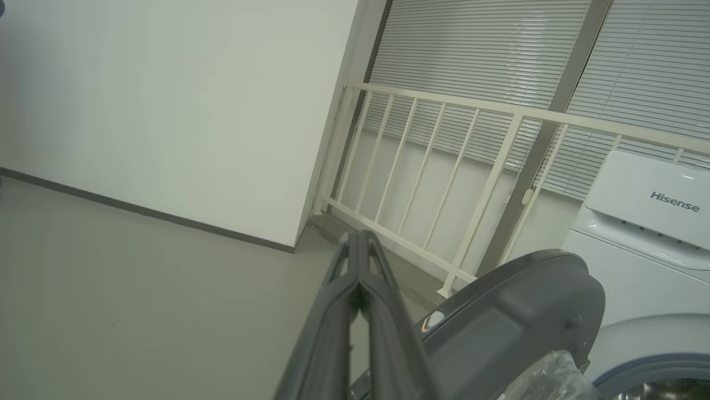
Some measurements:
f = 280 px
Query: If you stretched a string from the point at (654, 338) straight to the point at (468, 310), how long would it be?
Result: 39.5 cm.
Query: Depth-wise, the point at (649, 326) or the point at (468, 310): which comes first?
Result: The point at (468, 310).
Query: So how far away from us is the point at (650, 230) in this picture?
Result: 35.7 cm.
